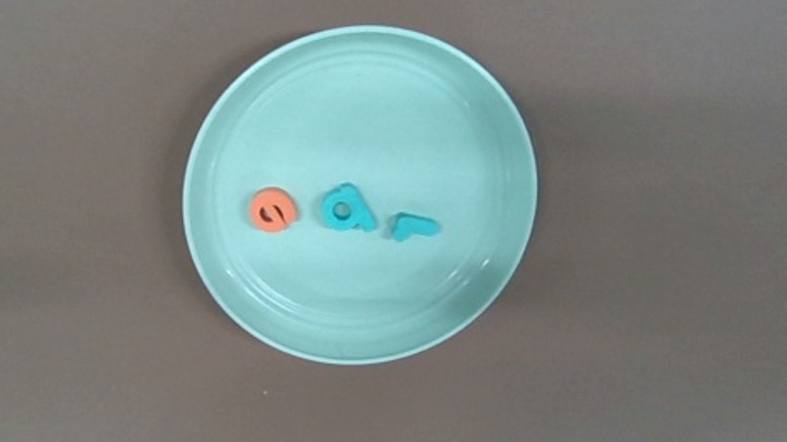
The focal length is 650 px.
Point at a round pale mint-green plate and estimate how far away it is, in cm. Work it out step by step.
Pixel: (362, 195)
Edge pixels: (184, 195), (536, 195)
Span in pixels = 536 - 184 = 352 px
Physical span ≈ 19.6 cm
Distance from the camera = focal length * physical span / span in pixels = 650 * 19.6 / 352 = 36.2 cm
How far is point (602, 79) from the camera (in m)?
0.37
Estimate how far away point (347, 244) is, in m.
0.39
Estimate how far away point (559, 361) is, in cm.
44.7
